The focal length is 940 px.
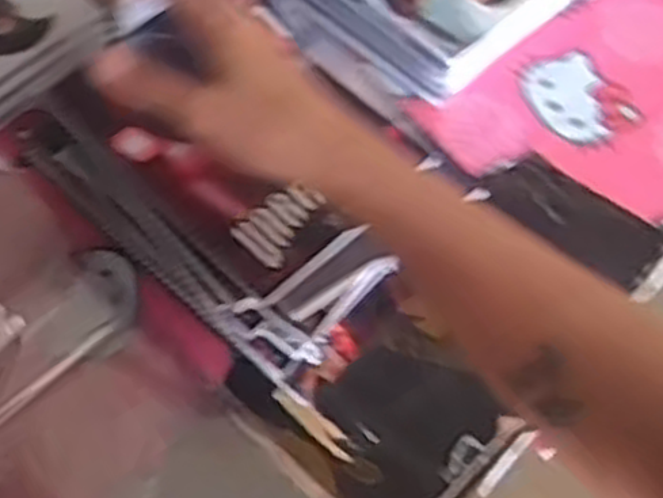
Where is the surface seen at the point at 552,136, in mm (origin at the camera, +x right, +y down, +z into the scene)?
(160, -89, 782)

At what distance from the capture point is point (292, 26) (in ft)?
2.117

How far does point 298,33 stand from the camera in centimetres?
64.5

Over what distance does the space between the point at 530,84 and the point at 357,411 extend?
1.048 ft

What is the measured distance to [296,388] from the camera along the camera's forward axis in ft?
2.035

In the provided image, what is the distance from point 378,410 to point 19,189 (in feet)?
0.941

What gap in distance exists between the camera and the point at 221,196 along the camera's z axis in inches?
22.11

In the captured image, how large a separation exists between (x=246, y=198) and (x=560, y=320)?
0.647 ft

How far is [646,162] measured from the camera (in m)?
0.787

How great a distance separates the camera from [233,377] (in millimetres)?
634

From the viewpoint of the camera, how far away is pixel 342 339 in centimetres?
63.9

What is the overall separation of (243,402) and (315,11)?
0.336 metres

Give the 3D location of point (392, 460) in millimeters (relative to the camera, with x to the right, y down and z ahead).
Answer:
(32, 130, 632)

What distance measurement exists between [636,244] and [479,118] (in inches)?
5.49

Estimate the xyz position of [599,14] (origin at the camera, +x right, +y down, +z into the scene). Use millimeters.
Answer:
(211, -196, 840)

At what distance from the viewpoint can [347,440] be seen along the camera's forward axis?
24.92 inches

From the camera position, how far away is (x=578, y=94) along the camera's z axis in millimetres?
803
